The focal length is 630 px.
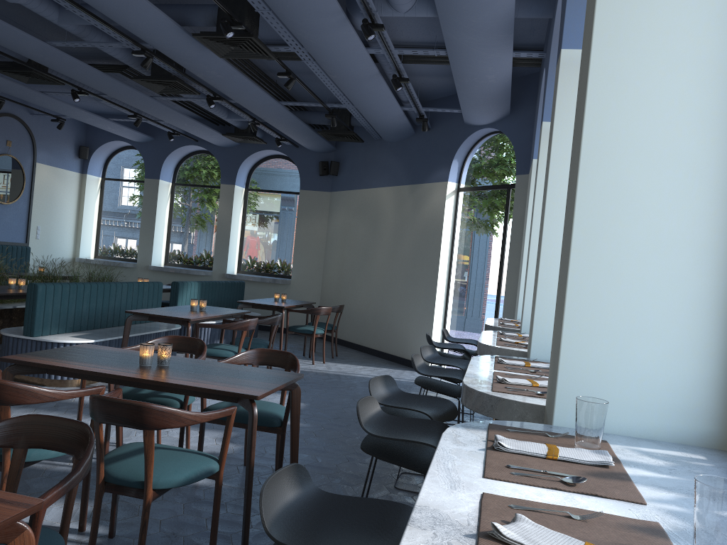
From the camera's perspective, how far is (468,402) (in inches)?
92.8

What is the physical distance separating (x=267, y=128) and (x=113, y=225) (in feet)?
15.9

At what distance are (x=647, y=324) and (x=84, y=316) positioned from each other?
597 centimetres

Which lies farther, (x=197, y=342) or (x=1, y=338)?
(x=1, y=338)

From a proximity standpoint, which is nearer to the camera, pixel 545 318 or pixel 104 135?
pixel 545 318

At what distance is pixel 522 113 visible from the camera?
7.65 m

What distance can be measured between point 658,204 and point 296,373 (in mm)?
2333

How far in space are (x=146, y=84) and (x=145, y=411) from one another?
6.35 metres

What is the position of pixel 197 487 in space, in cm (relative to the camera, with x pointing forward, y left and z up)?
(376, 99, -128)

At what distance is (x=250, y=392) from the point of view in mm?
3015

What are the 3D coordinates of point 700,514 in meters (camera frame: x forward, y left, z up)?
(0.99, -0.53, -0.38)

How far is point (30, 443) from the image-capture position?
7.10ft

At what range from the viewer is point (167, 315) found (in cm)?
598

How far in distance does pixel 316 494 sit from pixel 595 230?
111 centimetres

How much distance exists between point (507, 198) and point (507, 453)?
22.4 ft

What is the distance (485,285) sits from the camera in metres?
8.26

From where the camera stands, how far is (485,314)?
8.21m

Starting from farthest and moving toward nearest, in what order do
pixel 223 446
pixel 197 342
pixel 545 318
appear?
pixel 197 342, pixel 545 318, pixel 223 446

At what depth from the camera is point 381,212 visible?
33.1ft

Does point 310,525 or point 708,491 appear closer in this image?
point 708,491

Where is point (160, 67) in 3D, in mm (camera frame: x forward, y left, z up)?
(7729, 2488, 2514)

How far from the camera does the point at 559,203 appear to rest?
3.39 meters

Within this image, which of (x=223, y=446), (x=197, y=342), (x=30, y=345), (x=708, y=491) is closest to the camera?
(x=708, y=491)
